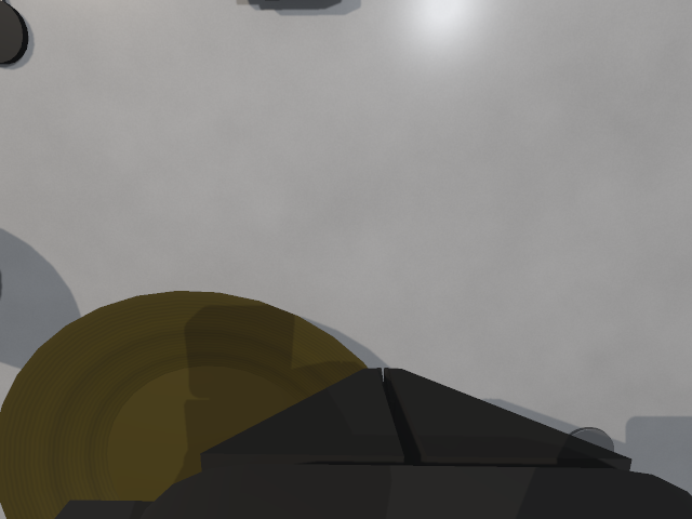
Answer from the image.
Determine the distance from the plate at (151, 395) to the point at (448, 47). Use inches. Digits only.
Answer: 7.8
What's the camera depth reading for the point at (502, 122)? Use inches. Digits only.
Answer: 6.4
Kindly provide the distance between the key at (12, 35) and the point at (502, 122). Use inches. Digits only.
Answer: 7.6
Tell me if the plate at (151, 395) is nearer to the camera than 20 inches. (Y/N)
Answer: Y.
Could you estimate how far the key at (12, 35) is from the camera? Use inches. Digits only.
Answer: 6.0
